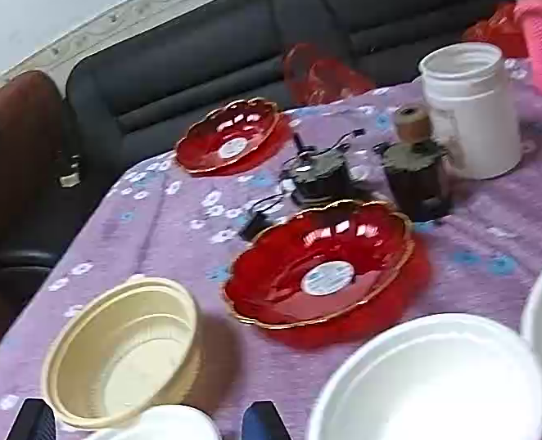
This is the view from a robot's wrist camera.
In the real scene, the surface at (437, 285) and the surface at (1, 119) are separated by 160.5 cm, point to point.
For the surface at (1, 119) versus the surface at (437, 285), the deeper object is the surface at (1, 119).
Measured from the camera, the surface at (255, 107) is 73.1 cm away.
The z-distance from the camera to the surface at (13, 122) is 158.8 cm.
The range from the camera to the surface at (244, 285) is 43.0 cm.
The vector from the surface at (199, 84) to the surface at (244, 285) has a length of 123.8 cm.
